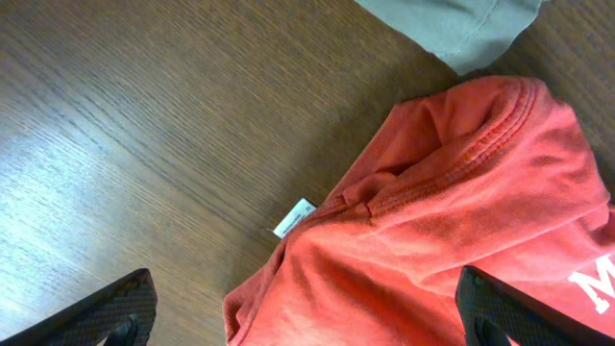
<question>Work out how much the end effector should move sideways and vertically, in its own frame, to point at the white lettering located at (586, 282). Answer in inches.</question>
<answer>6.8 right; 2.8 down</answer>
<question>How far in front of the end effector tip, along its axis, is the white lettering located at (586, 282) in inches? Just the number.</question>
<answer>2.8</answer>
